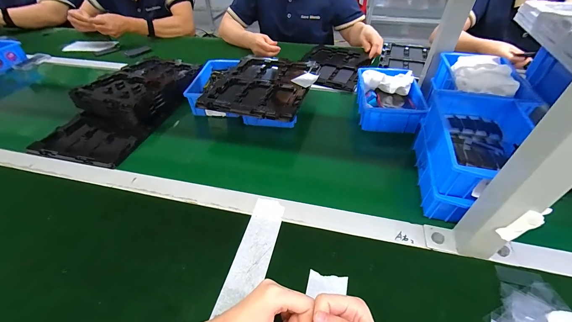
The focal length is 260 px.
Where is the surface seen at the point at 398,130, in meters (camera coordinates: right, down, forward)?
(0.249, -0.066, 0.568)

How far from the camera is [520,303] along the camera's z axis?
32.2cm

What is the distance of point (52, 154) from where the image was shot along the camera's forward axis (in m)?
0.56

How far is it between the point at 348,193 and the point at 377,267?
0.29 metres

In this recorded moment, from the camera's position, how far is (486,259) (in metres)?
0.36

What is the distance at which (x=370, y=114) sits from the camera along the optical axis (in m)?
0.56

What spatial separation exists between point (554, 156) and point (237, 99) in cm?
51.9

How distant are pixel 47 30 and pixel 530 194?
1.66 metres

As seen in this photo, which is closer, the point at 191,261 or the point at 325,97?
the point at 191,261

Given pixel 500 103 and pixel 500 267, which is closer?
pixel 500 267

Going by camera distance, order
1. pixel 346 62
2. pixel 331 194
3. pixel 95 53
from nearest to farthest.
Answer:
pixel 331 194 < pixel 346 62 < pixel 95 53

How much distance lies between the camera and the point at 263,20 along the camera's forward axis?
1.05 metres

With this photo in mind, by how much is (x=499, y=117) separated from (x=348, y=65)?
18.57 inches

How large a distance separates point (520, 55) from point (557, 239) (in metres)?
0.49

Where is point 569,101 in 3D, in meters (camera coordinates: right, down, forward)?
(0.252, -0.052, 0.228)

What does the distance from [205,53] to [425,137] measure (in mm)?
891

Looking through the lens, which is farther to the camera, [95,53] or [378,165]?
[95,53]

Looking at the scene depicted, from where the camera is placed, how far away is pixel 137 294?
0.35 metres

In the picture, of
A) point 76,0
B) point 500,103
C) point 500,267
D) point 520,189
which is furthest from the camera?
point 76,0

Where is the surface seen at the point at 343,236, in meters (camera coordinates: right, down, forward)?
(0.087, 0.115, 0.391)

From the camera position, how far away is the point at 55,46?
1130 mm

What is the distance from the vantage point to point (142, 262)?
1.265ft

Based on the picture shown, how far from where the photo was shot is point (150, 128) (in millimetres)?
610
